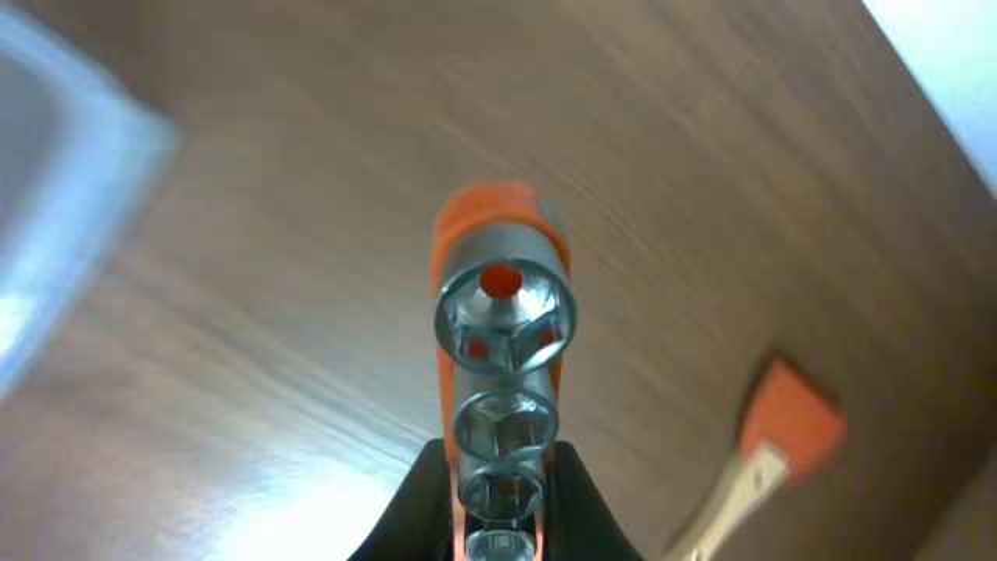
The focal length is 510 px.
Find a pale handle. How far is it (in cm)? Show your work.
Pixel: (753, 477)
Endpoints: (710, 494), (741, 523)
Apparent size = √((741 - 710)² + (523 - 494)²) = 42 px
True size ≈ 3.0 cm
Depth = focal length · true size / apparent size = 510 · 3.0 / 42 = 36.4 cm
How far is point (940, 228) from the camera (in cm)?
40.2
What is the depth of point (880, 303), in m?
0.40
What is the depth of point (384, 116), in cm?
27.1
